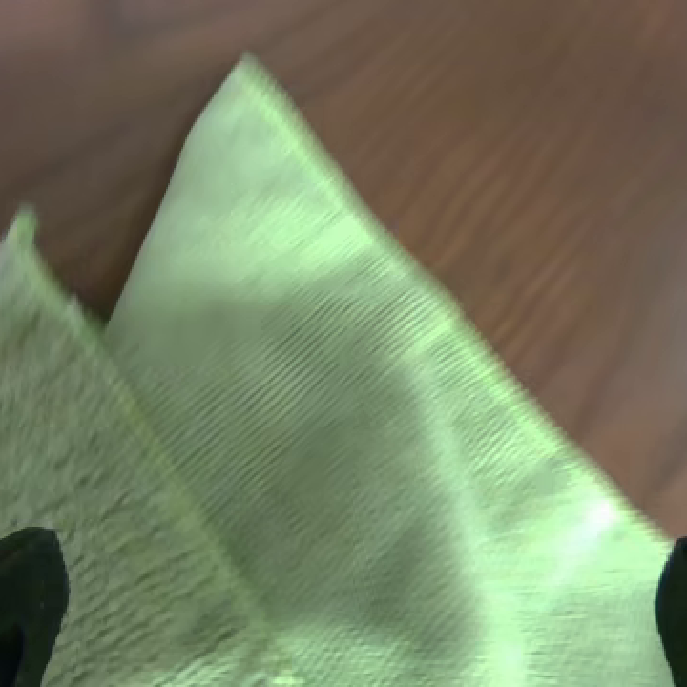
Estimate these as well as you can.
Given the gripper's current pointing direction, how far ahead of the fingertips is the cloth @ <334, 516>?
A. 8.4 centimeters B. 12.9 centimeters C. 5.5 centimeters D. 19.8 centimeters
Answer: C. 5.5 centimeters
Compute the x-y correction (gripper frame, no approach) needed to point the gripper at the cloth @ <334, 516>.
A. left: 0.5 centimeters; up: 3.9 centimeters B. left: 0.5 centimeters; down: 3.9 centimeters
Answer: B. left: 0.5 centimeters; down: 3.9 centimeters
